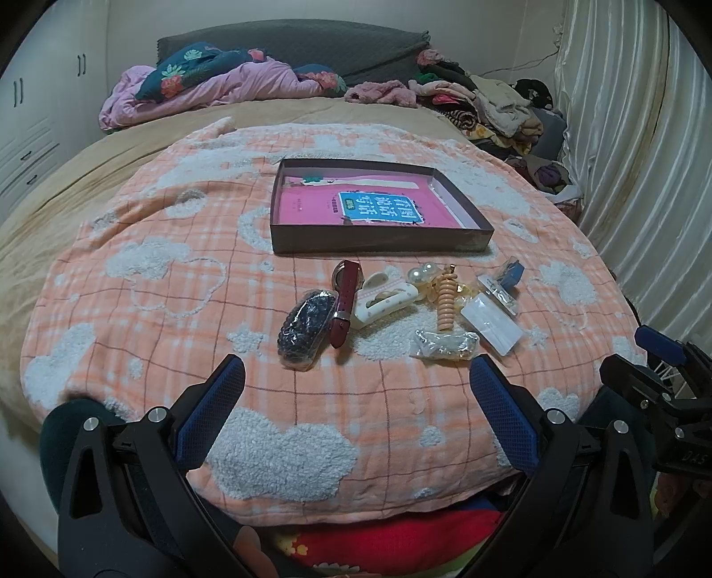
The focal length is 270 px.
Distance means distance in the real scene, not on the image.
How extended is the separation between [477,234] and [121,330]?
0.456 m

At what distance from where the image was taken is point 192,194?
37.8cm

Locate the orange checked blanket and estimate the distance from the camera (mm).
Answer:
(187, 311), 243 mm

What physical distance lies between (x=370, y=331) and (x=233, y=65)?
1.669m

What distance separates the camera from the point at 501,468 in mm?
216

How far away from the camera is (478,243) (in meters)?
0.362

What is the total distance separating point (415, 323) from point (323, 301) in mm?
101

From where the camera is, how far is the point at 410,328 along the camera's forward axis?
275 millimetres

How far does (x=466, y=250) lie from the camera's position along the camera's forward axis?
0.368 metres

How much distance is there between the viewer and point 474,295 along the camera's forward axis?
0.294 metres

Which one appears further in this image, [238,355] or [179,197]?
[179,197]

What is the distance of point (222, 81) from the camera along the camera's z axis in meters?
1.047

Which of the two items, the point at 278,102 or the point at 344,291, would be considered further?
the point at 278,102

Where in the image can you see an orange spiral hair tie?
[446, 303]

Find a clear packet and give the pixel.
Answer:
(491, 325)

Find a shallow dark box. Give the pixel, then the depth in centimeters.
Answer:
(378, 245), 33.3 centimeters

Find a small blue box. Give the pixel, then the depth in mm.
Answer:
[511, 274], 296 mm

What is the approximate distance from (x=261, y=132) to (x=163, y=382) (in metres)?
0.739

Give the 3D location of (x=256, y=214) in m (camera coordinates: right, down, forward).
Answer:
(-0.143, -0.098, 0.369)

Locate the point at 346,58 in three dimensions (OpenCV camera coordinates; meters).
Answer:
(-0.062, -1.660, 1.516)

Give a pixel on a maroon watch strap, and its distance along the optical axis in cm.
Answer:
(345, 303), 24.1 cm

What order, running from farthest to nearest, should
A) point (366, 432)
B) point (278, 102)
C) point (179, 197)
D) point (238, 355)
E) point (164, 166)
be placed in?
1. point (278, 102)
2. point (164, 166)
3. point (179, 197)
4. point (238, 355)
5. point (366, 432)

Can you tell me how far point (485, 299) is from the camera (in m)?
0.283
